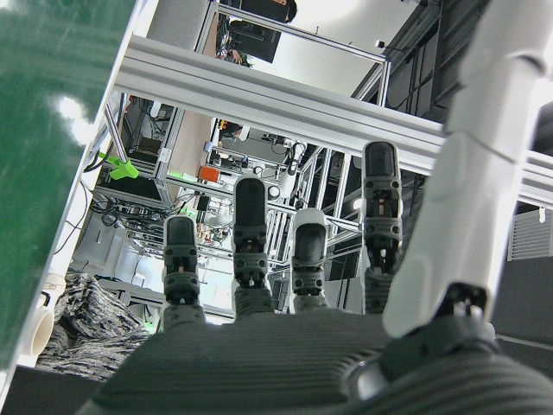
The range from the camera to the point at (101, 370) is 121.2 cm.
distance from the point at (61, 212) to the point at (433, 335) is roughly 19.0 cm
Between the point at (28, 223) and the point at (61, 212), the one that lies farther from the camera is the point at (61, 212).
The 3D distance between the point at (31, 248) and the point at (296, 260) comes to 13.2 cm.
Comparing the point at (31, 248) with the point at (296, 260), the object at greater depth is the point at (296, 260).
